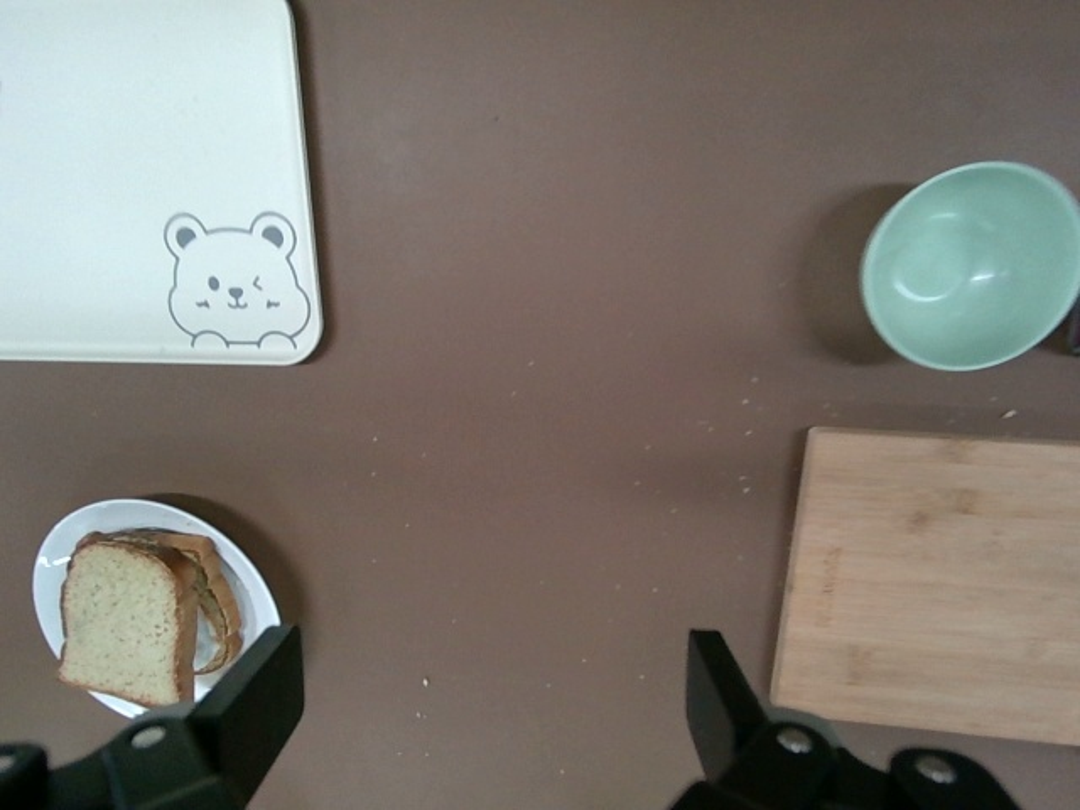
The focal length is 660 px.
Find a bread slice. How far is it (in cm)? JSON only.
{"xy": [129, 606], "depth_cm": 51.7}
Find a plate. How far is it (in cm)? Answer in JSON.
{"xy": [107, 515], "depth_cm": 53.5}
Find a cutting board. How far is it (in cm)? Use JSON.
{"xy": [932, 599], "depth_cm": 47.7}
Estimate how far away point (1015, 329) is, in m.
0.392
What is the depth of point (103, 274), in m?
0.506
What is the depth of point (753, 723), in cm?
11.3
